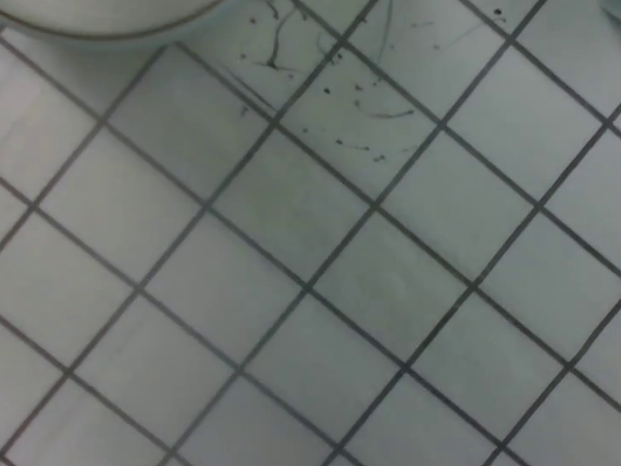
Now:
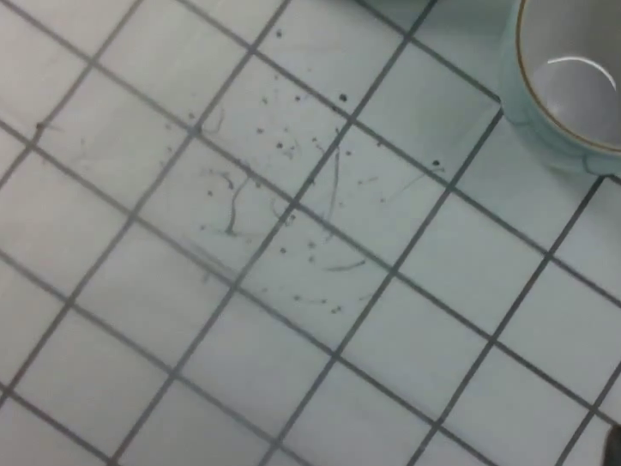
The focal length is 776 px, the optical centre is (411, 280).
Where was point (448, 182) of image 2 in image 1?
[508, 34]
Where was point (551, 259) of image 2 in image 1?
[609, 127]
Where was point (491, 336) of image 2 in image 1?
[537, 202]
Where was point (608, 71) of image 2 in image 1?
out of view
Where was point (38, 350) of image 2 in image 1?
[67, 167]
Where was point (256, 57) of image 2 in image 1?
out of view
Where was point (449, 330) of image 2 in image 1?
[495, 191]
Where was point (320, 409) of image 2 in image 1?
[354, 259]
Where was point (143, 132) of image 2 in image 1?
out of view
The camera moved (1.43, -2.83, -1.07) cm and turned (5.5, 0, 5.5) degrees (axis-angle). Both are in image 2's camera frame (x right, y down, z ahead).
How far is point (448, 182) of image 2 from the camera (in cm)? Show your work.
Same point in image 1: (508, 34)
Lens distortion: small
Corrected for the turn = (508, 34) rotated by (-5.5, 0, -5.5) degrees = (486, 106)
Parallax in y = 106 - 182 = -76 px
Pixels from centre = 106 - 280 = -174 px
Depth = (focal length × move down - pixels from centre × move ahead) / parallax = (776 × (-2.83) - (-174) × (-1.07)) / (-76) = (-2196.08 - 186.18) / (-76) = -2382.26 / (-76) = 31.3 cm
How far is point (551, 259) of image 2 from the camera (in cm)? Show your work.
Same point in image 1: (609, 127)
Lens distortion: small
Corrected for the turn = (609, 127) rotated by (-5.5, 0, -5.5) degrees = (594, 185)
Parallax in y = 185 - 259 = -74 px
Pixels from centre = 185 - 280 = -95 px
Depth = (focal length × move down - pixels from centre × move ahead) / parallax = (776 × (-2.83) - (-95) × (-1.07)) / (-74) = (-2196.08 - 101.65) / (-74) = -2297.73 / (-74) = 31.1 cm
